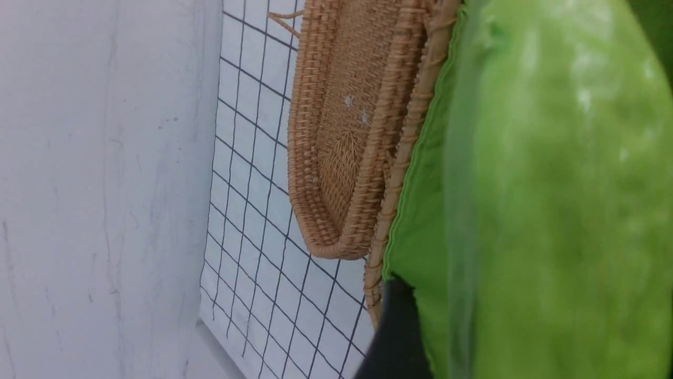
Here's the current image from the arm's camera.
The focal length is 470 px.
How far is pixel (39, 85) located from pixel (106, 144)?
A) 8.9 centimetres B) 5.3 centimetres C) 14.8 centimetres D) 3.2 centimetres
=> A) 8.9 centimetres
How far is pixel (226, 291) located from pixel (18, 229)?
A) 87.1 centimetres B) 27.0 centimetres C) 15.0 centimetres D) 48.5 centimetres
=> B) 27.0 centimetres
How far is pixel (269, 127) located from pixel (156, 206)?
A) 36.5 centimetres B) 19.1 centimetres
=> B) 19.1 centimetres
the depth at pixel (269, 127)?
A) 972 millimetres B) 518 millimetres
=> B) 518 millimetres
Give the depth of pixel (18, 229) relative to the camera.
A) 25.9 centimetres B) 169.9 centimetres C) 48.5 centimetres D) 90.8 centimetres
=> C) 48.5 centimetres
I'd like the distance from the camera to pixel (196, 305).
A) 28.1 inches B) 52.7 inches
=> A) 28.1 inches
